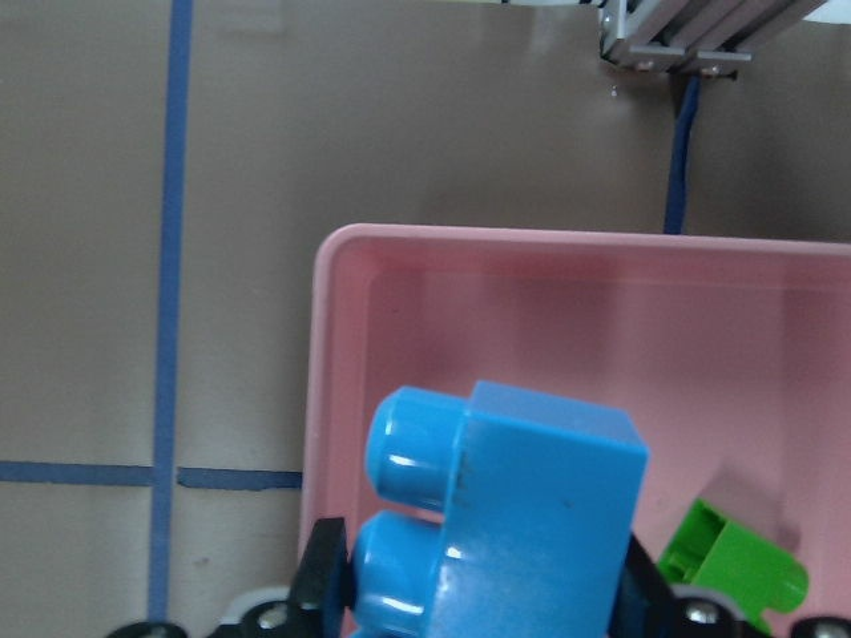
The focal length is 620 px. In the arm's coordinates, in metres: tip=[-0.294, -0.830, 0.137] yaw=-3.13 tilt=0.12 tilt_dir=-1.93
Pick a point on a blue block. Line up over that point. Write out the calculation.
Blue block: at (533, 475)
Going straight down, the gripper lands at: (476, 542)
Error right in the picture: about 0.013 m
Error up in the picture: about 0.020 m
Picture right, in the arm's axes = (cos(yaw), sin(yaw)) = (cos(-3.13), sin(-3.13)) = (-1.000, -0.012)
Picture up, in the arm's axes = (-sin(yaw), cos(yaw)) = (0.012, -1.000)
Move = error right * picture right + error up * picture up = 0.013 * (-1.000, -0.012) + 0.020 * (0.012, -1.000) = (-0.013, -0.020) m
Target = tip + move = (-0.294, -0.830) + (-0.013, -0.020) = (-0.307, -0.850) m
Distance to move = sqrt((-0.013)^2 + (-0.020)^2) = 0.024 m
Lined up before moving (within 0.02 m)? 0.024 >= 0.02, so no
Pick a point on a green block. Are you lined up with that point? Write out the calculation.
Green block: at (713, 552)
Going straight down, the gripper lands at: (476, 542)
Error right in the picture: about 0.118 m
Error up in the picture: about -0.049 m
Picture right, in the arm's axes = (cos(yaw), sin(yaw)) = (cos(-3.13), sin(-3.13)) = (-1.000, -0.012)
Picture up, in the arm's axes = (-sin(yaw), cos(yaw)) = (0.012, -1.000)
Move = error right * picture right + error up * picture up = 0.118 * (-1.000, -0.012) + (-0.049) * (0.012, -1.000) = (-0.119, 0.048) m
Target = tip + move = (-0.294, -0.830) + (-0.119, 0.048) = (-0.413, -0.782) m
Distance to move = sqrt((-0.119)^2 + 0.048^2) = 0.128 m
Lined up (within 0.02 m)? 0.128 >= 0.02, so no
